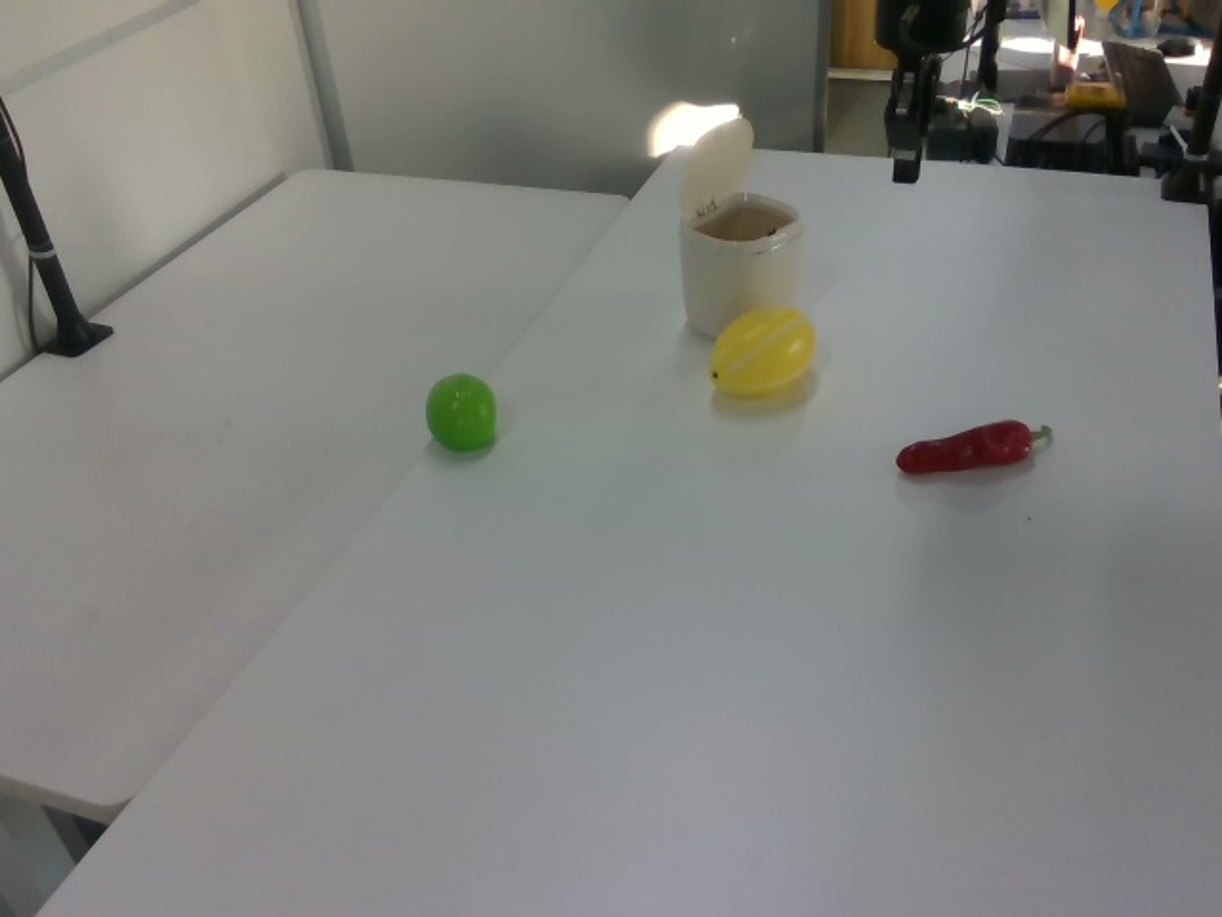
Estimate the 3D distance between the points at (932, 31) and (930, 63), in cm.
5.8
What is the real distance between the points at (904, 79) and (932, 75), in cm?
2.9
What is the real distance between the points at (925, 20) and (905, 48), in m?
0.03
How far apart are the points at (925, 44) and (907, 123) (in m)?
0.06
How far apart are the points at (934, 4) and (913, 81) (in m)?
0.06
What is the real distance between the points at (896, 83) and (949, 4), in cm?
7.2
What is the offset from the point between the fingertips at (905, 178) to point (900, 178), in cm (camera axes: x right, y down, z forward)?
-0.8, 0.3, -1.1
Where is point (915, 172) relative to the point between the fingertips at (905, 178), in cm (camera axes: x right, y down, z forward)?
0.5, -0.2, -1.4
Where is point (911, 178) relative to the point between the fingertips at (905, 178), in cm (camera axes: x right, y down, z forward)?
0.1, 0.4, -1.5
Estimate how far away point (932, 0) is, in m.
0.93
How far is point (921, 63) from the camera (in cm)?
96.5
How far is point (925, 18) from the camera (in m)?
0.94
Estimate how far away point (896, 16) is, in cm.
94.7
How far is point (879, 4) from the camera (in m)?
0.96
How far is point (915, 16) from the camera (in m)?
0.94
